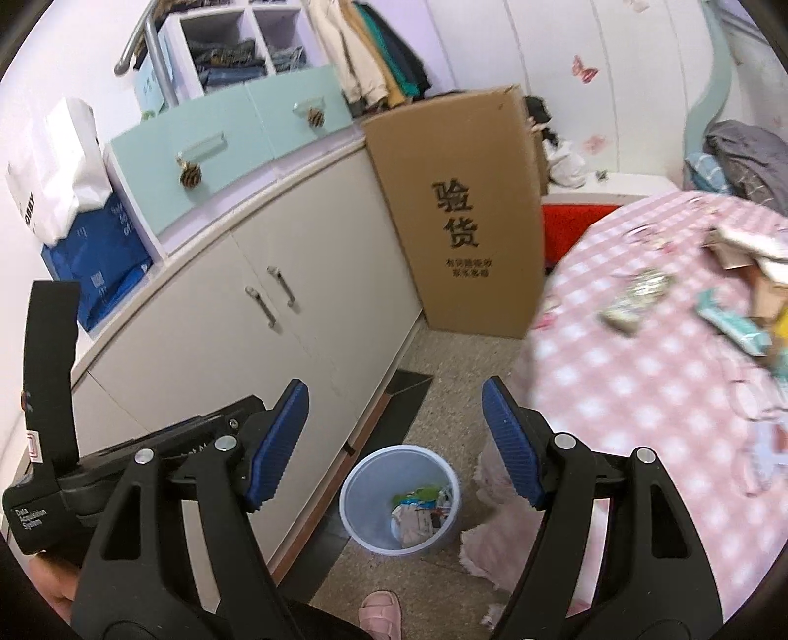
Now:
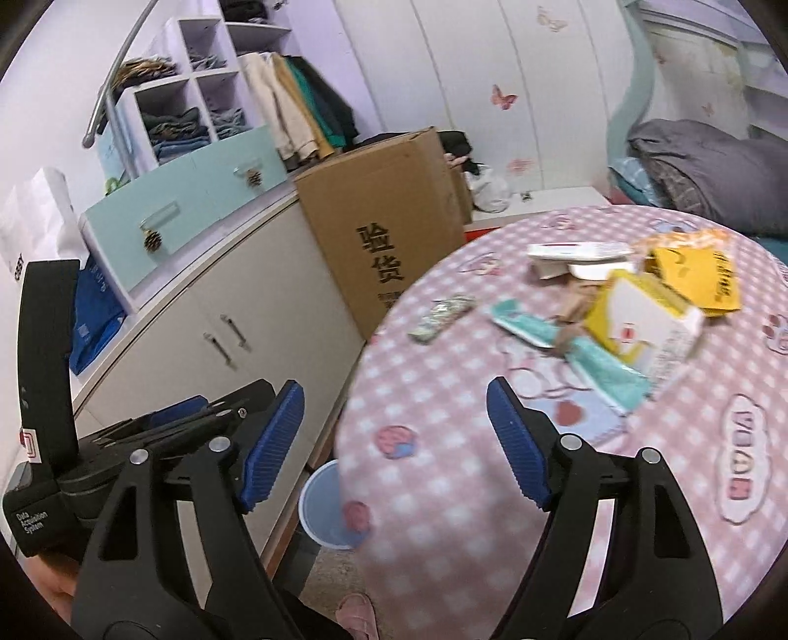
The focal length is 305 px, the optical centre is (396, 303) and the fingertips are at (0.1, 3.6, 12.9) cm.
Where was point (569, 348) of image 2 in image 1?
[776, 360]
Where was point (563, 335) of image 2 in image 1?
[774, 342]
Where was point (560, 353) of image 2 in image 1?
[769, 364]
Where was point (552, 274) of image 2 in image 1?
[735, 265]
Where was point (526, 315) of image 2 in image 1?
[730, 311]
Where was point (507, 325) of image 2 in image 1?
[720, 321]
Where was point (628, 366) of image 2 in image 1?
out of view
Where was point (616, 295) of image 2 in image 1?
out of view
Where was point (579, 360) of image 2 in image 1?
[784, 374]
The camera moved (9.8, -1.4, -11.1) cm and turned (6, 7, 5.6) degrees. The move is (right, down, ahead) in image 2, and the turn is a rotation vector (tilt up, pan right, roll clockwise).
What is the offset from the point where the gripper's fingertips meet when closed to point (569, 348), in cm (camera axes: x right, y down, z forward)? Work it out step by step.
In image 1: (776, 360)
Lens distortion: too large to triangulate
Depth ≈ 19.5 cm
Right of the camera ≈ 12.7 cm
Down from the camera ≈ 3.3 cm
Offset = (right, down, depth) - fingertips = (12.7, 3.3, 19.5) - (0.1, 3.6, 12.9) = (12.6, -0.3, 6.6) cm
Is that point where the fingertips would close? no
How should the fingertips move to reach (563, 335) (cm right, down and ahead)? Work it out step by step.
In image 1: (774, 342)
Lens distortion: too large to triangulate
Depth ≈ 20.2 cm
Right of the camera ≈ 12.5 cm
Down from the camera ≈ 2.4 cm
Offset = (right, down, depth) - fingertips = (12.5, 2.4, 20.2) - (0.1, 3.6, 12.9) = (12.4, -1.2, 7.3) cm
Is that point where the fingertips would close? no
